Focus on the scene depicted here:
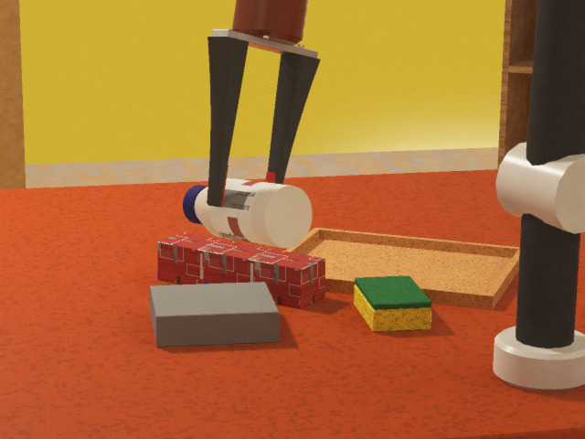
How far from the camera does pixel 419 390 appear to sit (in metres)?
1.295

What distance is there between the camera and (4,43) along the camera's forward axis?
472.6 cm

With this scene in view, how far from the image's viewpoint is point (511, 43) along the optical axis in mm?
3464

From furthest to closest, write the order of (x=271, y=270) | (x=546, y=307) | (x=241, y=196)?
(x=271, y=270) > (x=546, y=307) > (x=241, y=196)

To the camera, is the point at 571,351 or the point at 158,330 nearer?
the point at 571,351

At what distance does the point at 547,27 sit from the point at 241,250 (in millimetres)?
461

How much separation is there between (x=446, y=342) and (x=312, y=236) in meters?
0.354

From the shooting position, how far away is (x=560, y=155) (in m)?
1.257

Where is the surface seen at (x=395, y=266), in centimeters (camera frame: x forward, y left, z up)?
(165.3, -11.4, -5.2)

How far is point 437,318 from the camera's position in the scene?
1487 millimetres

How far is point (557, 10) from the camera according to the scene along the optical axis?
123.2cm

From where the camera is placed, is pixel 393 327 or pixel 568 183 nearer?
pixel 568 183

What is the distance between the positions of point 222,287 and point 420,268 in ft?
0.894

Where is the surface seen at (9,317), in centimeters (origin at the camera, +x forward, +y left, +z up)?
(147.5, 28.1, -9.7)

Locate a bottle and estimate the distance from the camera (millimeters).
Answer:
(253, 212), 1061 millimeters

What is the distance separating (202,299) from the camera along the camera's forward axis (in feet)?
4.717

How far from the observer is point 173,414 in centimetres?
123.4

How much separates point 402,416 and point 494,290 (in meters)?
0.331
